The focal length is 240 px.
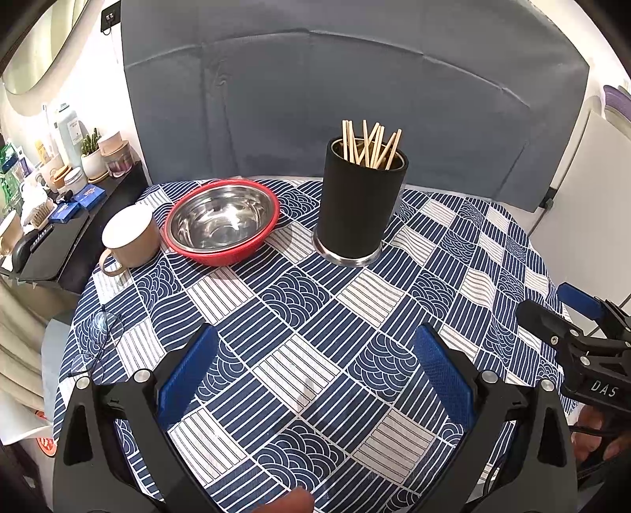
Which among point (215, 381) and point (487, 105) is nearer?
point (215, 381)

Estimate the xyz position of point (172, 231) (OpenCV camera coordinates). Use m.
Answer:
(-0.208, -0.039, 0.314)

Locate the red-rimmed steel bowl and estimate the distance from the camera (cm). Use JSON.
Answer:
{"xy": [221, 221], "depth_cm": 37.6}

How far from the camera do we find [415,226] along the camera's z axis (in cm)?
44.2

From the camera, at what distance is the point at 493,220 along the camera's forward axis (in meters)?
0.49

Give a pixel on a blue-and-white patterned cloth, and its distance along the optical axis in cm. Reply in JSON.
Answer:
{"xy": [299, 315], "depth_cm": 30.4}

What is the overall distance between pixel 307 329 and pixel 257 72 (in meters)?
0.42

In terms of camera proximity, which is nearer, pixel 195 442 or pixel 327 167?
pixel 195 442

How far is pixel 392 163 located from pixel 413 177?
237mm

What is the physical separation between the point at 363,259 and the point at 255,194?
201mm

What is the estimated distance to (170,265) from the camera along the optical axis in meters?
0.33

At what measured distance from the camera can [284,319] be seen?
29.9 centimetres

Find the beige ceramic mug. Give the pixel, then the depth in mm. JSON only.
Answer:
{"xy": [133, 236], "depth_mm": 280}

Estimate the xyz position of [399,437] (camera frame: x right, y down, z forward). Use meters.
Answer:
(0.095, 0.201, 0.205)

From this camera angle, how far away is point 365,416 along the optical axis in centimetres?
22.3

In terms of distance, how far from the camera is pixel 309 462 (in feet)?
0.61

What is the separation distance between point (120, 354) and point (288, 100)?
48.9 centimetres

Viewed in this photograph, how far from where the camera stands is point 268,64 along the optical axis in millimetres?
316

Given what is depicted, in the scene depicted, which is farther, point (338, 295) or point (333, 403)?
point (338, 295)

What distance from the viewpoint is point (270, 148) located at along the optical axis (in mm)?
450
